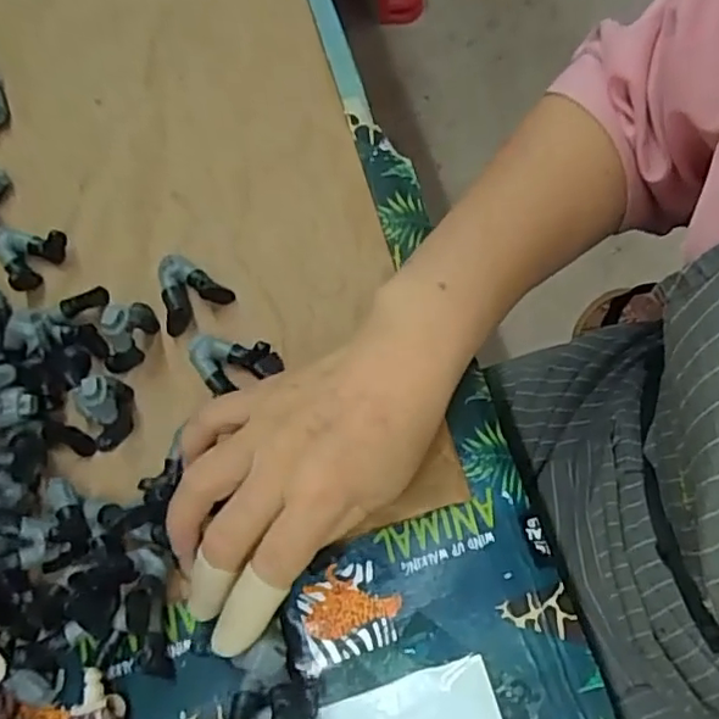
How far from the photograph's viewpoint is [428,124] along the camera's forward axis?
1269 millimetres

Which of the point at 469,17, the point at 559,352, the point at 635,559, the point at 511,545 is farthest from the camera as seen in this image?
the point at 469,17

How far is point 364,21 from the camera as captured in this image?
135.1 centimetres

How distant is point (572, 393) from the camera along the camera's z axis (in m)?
0.456

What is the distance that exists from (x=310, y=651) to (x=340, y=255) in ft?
0.655

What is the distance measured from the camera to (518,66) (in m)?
1.323

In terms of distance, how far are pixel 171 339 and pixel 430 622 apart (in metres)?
0.196

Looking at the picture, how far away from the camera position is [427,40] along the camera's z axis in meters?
1.382

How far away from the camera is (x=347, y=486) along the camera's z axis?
0.284m

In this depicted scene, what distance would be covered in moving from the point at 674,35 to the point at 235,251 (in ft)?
0.784

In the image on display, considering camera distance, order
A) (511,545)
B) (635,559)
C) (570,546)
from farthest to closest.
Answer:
(570,546) > (635,559) > (511,545)

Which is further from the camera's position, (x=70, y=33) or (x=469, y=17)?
(x=469, y=17)

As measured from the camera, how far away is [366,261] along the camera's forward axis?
37.3 cm

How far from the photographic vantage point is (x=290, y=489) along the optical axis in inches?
11.26

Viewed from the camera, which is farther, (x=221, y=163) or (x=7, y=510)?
(x=221, y=163)

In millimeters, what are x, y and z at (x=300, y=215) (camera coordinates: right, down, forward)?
(-31, -80, 390)

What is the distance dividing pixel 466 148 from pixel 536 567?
1.056 metres

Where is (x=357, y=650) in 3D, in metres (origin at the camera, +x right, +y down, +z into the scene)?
(0.000, 0.132, 0.312)

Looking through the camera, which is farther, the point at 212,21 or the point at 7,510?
the point at 212,21

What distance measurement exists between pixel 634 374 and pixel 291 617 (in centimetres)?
25.7

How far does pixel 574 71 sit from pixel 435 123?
0.964 meters

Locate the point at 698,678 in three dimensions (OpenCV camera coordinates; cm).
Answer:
(17.1, 16.0, 32.7)

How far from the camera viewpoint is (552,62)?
1328mm
